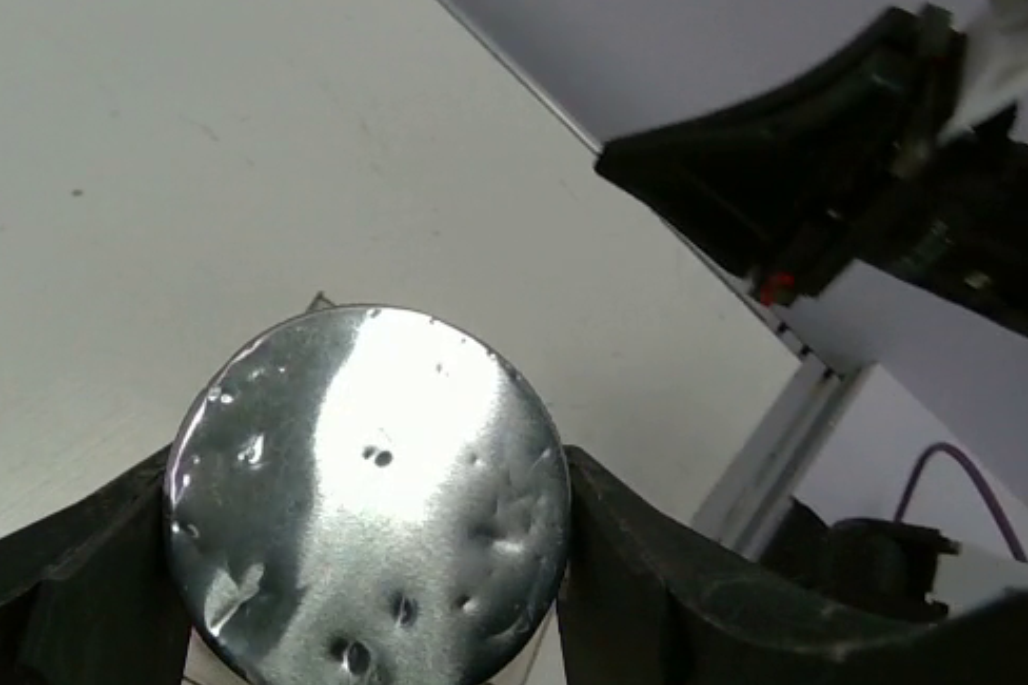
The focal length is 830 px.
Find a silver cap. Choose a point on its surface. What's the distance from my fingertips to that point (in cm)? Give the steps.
Where the fingertips would meet: pixel (377, 461), depth ≈ 14.9 cm
Silver cap: pixel (369, 475), depth ≈ 11.9 cm
Forward = object depth − fingertip depth = 11.9 − 14.9 = -3.0 cm
Right of the fingertips ≈ 0.0 cm
Down from the fingertips ≈ -0.1 cm
Distance = √(forward² + right² + down²) = √((-3.0)² + 0.0² + (-0.1)²) = 3.0 cm
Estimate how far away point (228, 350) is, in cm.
56.6
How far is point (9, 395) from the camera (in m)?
0.51
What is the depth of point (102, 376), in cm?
53.0
